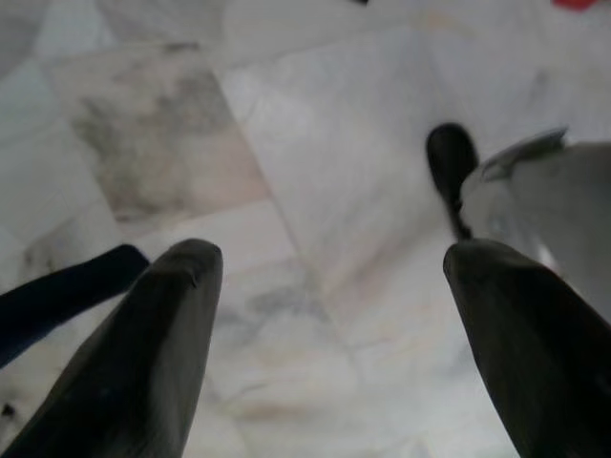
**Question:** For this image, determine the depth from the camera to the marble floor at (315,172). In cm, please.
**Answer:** 63.2 cm.

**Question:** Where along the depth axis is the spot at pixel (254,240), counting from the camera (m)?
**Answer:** 0.671 m.

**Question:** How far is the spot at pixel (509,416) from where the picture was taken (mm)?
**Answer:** 74 mm.

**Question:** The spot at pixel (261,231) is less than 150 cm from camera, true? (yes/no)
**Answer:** Yes.

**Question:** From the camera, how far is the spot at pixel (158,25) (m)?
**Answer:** 0.656 m.

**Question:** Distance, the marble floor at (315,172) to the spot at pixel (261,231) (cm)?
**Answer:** 13.7 cm.

